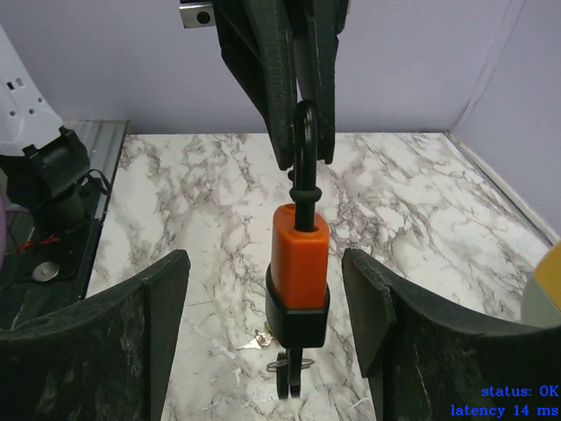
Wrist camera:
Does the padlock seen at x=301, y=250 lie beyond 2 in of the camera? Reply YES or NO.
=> YES.
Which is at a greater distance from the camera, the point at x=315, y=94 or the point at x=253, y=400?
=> point at x=253, y=400
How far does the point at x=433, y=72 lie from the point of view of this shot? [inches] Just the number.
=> 28.8
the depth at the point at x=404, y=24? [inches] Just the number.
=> 25.8
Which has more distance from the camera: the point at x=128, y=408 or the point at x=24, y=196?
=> point at x=24, y=196
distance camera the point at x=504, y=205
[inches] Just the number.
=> 25.1
